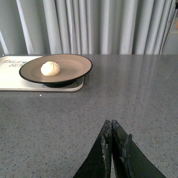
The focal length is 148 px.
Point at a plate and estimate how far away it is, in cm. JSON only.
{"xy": [73, 66], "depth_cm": 51.9}
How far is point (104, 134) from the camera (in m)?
0.08
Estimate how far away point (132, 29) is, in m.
0.66
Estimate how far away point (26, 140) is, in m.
0.28
